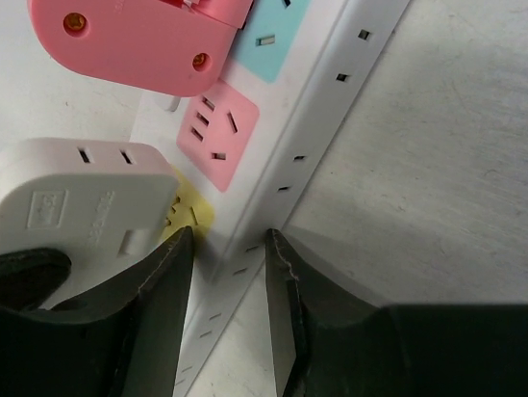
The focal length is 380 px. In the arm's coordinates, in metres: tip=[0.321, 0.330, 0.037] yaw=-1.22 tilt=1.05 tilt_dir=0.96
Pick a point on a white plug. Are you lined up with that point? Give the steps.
White plug: pixel (92, 200)
Going straight down, the gripper lands at: (229, 238)
Offset right in the picture ≈ -0.002 m
Offset up in the picture ≈ 0.019 m
Picture right, in the arm's axes = (cos(yaw), sin(yaw)) = (cos(-1.22), sin(-1.22)) = (0.344, -0.939)
Picture up, in the arm's axes = (-sin(yaw), cos(yaw)) = (0.939, 0.344)
Move = offset right · picture right + offset up · picture up = -0.002 · (0.344, -0.939) + 0.019 · (0.939, 0.344) = (0.017, 0.008) m
Target = tip + move = (0.321, 0.330) + (0.017, 0.008) = (0.338, 0.338) m
Distance to move = √(0.017² + 0.008²) = 0.019 m
Lined up (within 0.02 m)? 0.019 < 0.02, so yes
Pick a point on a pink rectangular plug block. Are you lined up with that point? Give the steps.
Pink rectangular plug block: pixel (220, 119)
Going straight down, the gripper lands at: (229, 238)
Offset right in the picture ≈ 0.006 m (measured in the arm's xy plane; from this camera angle, the point appears left of the landing spot)
Offset up in the picture ≈ 0.046 m
Picture right, in the arm's axes = (cos(yaw), sin(yaw)) = (cos(-1.22), sin(-1.22)) = (0.344, -0.939)
Picture up, in the arm's axes = (-sin(yaw), cos(yaw)) = (0.939, 0.344)
Move = offset right · picture right + offset up · picture up = 0.006 · (0.344, -0.939) + 0.046 · (0.939, 0.344) = (0.045, 0.010) m
Target = tip + move = (0.321, 0.330) + (0.045, 0.010) = (0.366, 0.340) m
Distance to move = √(0.045² + 0.010²) = 0.046 m
Lined up (within 0.02 m)? 0.046 ≥ 0.02, so no
